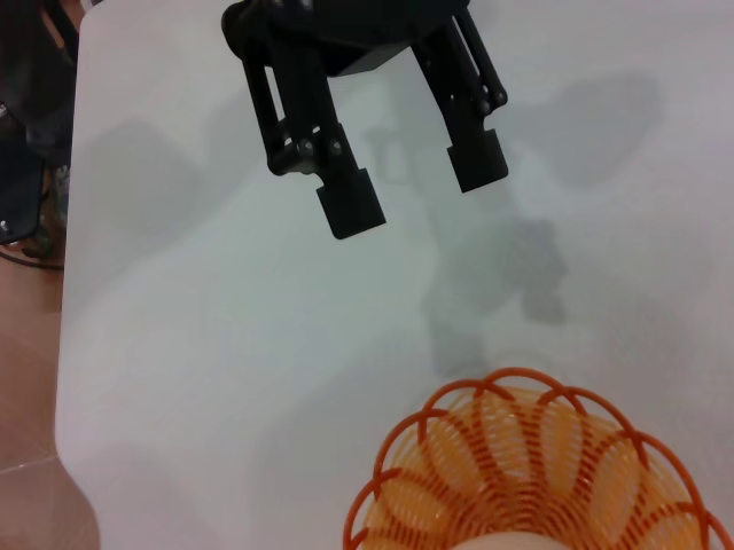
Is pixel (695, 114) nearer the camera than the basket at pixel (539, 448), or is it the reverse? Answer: basket at pixel (539, 448)
